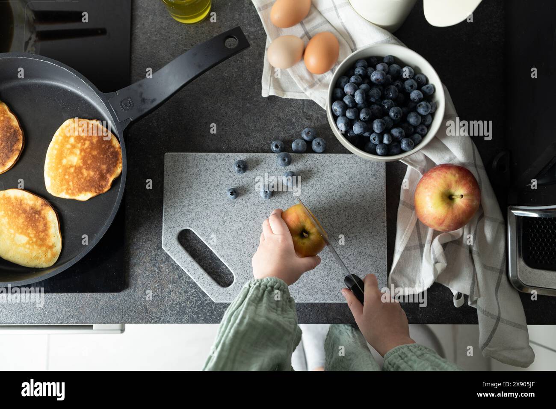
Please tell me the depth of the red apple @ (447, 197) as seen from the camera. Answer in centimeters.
53.4 cm

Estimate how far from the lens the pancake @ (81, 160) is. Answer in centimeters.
57.8 cm

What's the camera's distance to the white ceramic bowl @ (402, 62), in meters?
0.538 m

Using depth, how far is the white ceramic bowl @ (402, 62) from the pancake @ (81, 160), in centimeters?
41.4 cm

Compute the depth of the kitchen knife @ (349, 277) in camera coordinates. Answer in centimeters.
56.5 cm

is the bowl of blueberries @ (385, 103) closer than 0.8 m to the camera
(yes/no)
yes

